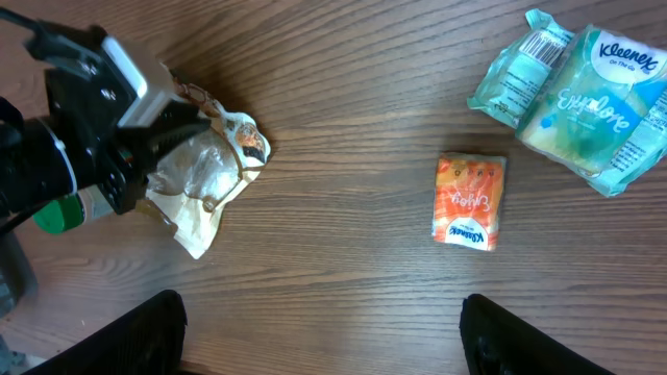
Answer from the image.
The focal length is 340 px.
Would the test x > width / 2 evaluate to true for the green packet seen at (519, 69)?
Yes
Compared with panning left, does panning the camera right carry more or less chance of the barcode label seen at (540, 47) blocking the middle of the view?
More
